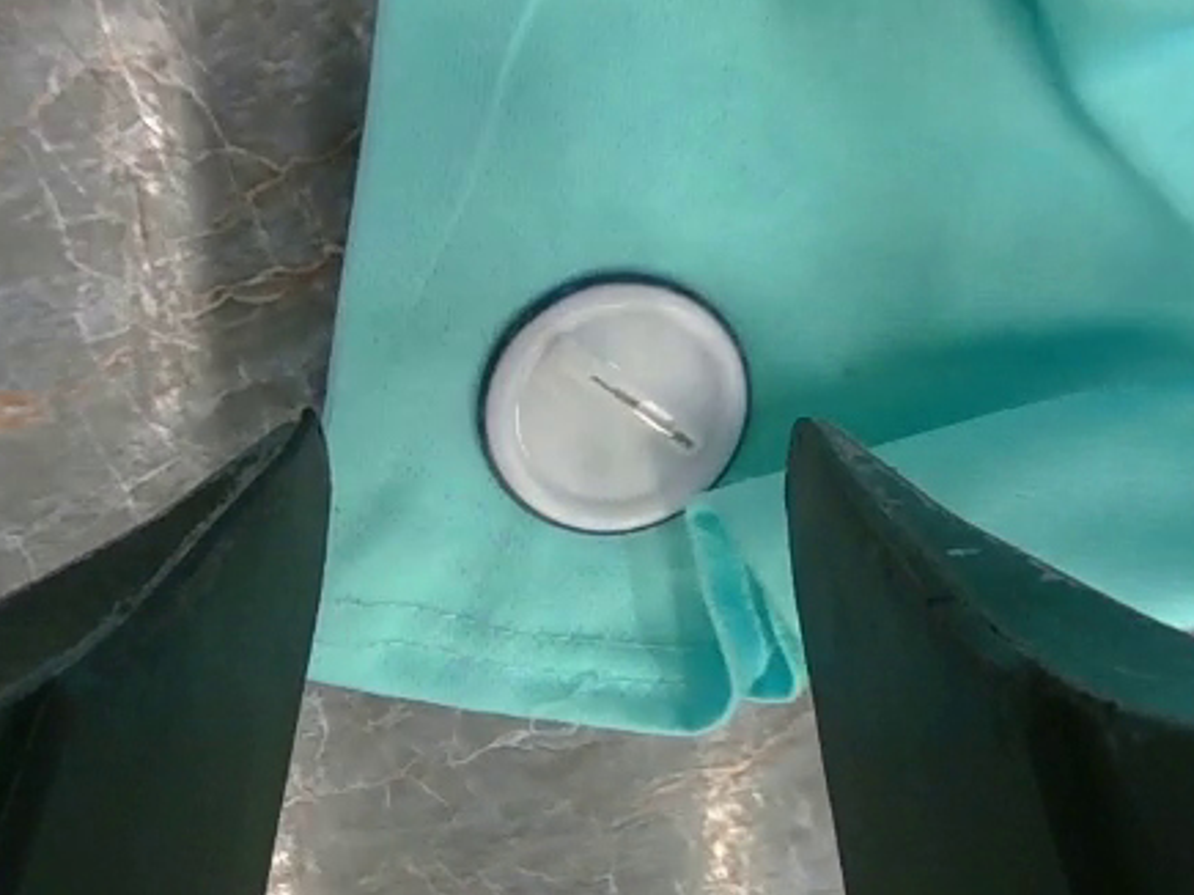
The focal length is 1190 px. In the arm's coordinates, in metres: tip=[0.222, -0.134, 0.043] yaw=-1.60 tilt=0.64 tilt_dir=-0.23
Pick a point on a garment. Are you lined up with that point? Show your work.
Garment: at (1052, 6)
Where the gripper would land if lowered vertically: (525, 368)
Gap right in the picture: about 0.072 m
Gap up in the picture: about 0.053 m
Picture right, in the arm's axes = (cos(yaw), sin(yaw)) = (cos(-1.60), sin(-1.60)) = (-0.029, -1.000)
Picture up, in the arm's axes = (-sin(yaw), cos(yaw)) = (1.000, -0.029)
Move = gap right * picture right + gap up * picture up = 0.072 * (-0.029, -1.000) + 0.053 * (1.000, -0.029) = (0.051, -0.074) m
Goal = tip + move = (0.222, -0.134) + (0.051, -0.074) = (0.273, -0.208) m
Distance to move = sqrt(0.051^2 + (-0.074)^2) = 0.090 m
Lined up (within 0.02 m)? 0.090 >= 0.02, so no
